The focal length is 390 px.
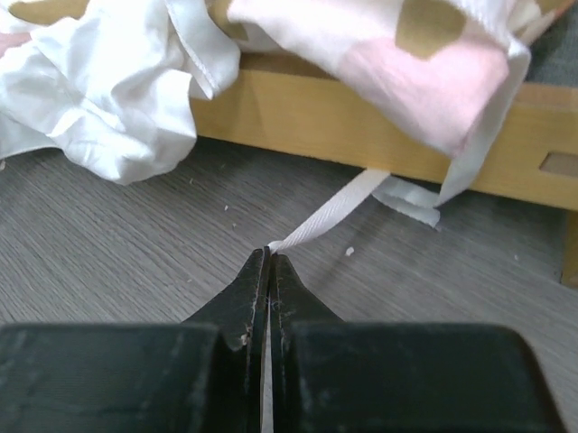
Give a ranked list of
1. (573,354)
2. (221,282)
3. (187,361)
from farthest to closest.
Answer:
(221,282), (573,354), (187,361)

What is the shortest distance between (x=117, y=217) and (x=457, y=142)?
22.6 centimetres

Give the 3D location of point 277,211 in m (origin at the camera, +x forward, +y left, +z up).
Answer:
(0.235, 0.007, 0.003)

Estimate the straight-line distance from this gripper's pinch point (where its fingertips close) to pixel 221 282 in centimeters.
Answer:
8.0

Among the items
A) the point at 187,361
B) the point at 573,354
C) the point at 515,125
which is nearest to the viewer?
the point at 187,361

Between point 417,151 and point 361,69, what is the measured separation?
0.074 metres

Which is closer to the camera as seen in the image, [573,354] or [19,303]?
[573,354]

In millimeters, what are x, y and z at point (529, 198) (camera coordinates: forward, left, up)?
(153, -93, 7)

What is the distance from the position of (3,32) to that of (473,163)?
7.38 inches

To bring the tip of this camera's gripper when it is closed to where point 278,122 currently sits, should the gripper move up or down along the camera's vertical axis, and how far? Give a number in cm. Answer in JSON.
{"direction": "up", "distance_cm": 5.8}

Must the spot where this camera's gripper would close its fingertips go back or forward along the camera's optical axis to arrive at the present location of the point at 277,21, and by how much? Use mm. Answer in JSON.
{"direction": "back", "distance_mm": 44}

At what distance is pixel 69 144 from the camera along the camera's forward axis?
0.162 meters

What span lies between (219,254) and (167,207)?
0.053 meters

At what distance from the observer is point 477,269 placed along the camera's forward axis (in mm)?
199

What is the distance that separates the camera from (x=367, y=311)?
198mm

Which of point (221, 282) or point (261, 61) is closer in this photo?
point (261, 61)

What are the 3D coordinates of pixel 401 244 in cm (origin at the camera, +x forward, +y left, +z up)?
(21.2, -6.0, -1.5)

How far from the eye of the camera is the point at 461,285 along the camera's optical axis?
196 millimetres

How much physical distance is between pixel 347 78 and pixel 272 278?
59 millimetres

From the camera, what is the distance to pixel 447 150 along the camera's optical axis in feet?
0.299

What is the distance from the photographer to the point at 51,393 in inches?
1.18

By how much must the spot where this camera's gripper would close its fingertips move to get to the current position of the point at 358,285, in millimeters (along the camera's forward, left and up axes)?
(56, -44, -19)

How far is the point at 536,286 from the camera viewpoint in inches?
7.48

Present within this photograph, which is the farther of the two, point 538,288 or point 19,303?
point 19,303

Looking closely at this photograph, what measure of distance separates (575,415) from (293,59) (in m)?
0.184

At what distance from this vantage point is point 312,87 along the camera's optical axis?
0.483 feet

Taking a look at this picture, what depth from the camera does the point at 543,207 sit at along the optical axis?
207 millimetres
